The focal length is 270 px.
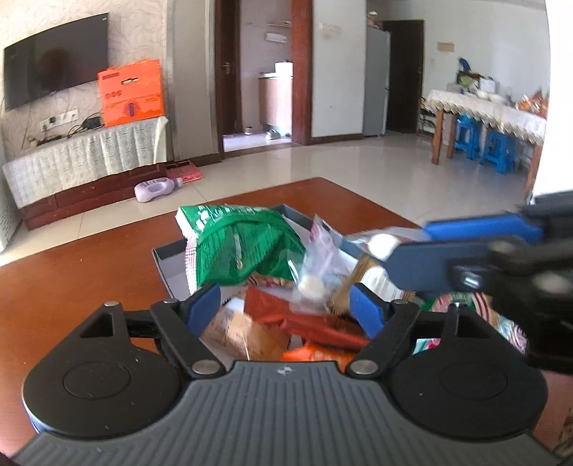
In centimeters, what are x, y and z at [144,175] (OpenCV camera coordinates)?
(-96.6, -33.5, 163.4)

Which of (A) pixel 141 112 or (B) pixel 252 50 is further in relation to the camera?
(B) pixel 252 50

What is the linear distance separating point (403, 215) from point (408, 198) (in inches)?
10.65

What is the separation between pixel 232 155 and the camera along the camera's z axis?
8.059 ft

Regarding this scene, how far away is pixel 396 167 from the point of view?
2196mm

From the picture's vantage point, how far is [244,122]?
359.6 centimetres

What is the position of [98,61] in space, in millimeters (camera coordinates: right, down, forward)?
(-1383, -1203, 1324)

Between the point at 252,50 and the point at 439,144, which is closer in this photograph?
the point at 439,144

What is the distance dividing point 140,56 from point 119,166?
938 millimetres

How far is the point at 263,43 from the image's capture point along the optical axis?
317.6cm

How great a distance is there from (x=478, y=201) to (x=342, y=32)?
2.288 m

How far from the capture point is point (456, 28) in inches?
105.26

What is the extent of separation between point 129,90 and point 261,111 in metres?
2.508

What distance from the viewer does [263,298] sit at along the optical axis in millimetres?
168

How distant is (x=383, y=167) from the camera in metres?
2.172

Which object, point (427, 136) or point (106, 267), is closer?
point (106, 267)

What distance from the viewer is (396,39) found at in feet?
11.832

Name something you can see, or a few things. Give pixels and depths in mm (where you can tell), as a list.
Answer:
- clear candy packet (317, 267)
- brown wooden bench (72, 287): 247 mm
- tan packet (238, 332): 168 mm
- red wrapper (304, 319): 165 mm
- green snack bag (240, 244): 222 mm
- gray tray (161, 253): 253 mm
